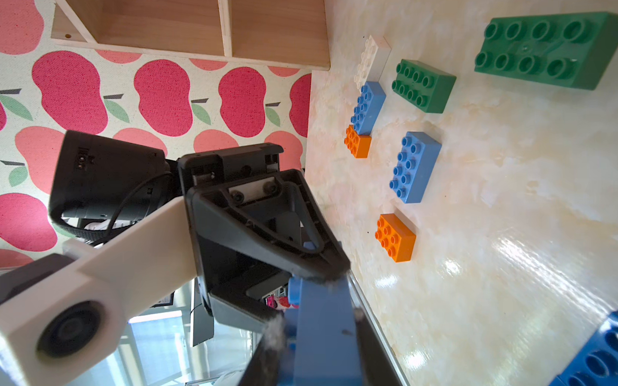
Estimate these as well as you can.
- more remote of the white brick at pixel column 372, row 58 and point column 554, row 332: The white brick at pixel column 372, row 58
- more remote of point column 576, row 83 and point column 460, row 165: Point column 460, row 165
- more remote of point column 431, row 317 and point column 211, row 167: Point column 431, row 317
- more remote of point column 271, row 281 and point column 102, row 31: Point column 102, row 31
